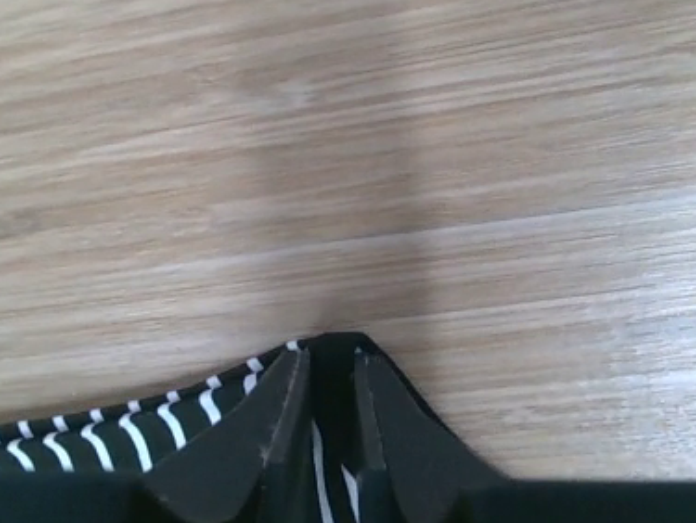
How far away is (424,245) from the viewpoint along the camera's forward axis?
0.146 meters

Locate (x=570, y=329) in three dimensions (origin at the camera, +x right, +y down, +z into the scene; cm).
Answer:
(4.4, 1.4, 14.5)

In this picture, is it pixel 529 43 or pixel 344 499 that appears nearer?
pixel 529 43

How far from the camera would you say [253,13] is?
0.143m

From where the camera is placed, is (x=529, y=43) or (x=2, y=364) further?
(x=2, y=364)

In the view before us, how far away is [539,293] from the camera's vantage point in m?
0.145

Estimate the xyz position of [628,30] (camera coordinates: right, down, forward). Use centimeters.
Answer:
(5.1, -4.2, 13.3)

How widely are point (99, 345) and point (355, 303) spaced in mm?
59

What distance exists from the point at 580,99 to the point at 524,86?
1.1 centimetres

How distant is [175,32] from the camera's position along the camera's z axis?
145 millimetres

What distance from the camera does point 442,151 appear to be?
14.2 centimetres

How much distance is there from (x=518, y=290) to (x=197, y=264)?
6.7cm

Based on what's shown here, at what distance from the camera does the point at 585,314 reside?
144mm

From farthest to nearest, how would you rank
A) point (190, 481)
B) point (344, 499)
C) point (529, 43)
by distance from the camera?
point (344, 499)
point (529, 43)
point (190, 481)

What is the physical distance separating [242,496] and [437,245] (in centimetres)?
8.4

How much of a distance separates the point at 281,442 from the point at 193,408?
72 mm

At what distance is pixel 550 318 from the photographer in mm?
145

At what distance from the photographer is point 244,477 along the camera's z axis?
7.9cm

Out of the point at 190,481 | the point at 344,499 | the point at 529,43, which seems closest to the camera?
the point at 190,481

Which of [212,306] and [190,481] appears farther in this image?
[212,306]

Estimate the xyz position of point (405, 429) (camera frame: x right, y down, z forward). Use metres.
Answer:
(0.008, 0.023, 0.097)

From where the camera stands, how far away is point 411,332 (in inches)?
5.92

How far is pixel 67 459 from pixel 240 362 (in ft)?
0.158
